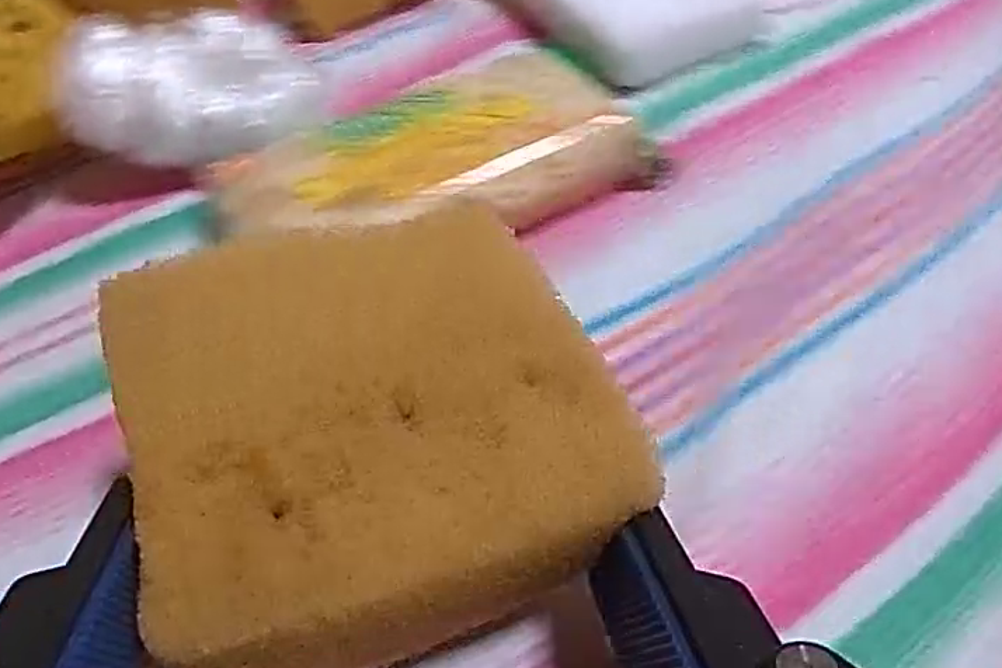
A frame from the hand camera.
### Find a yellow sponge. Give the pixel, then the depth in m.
x=366, y=432, 0.107 m

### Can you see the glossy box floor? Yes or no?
no

